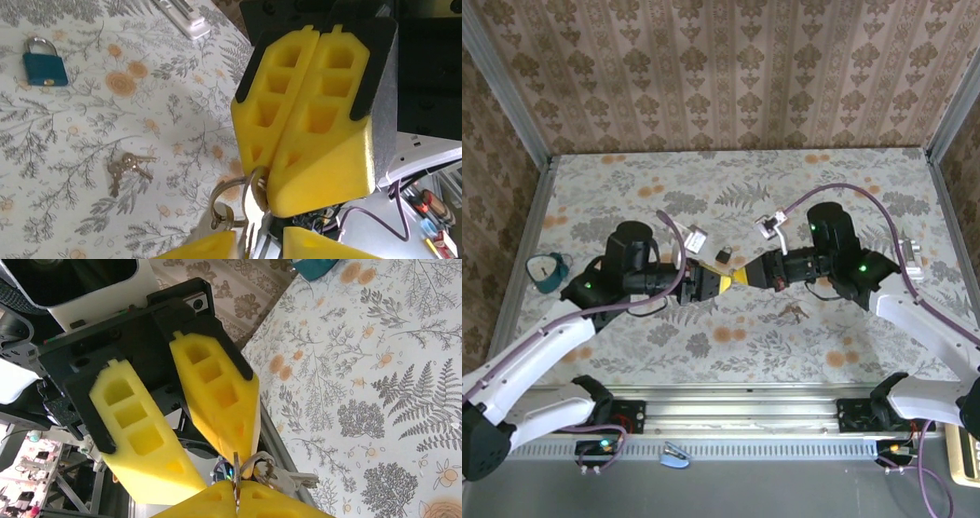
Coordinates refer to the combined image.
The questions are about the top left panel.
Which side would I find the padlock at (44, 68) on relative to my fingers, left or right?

left

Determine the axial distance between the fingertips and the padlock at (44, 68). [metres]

0.259

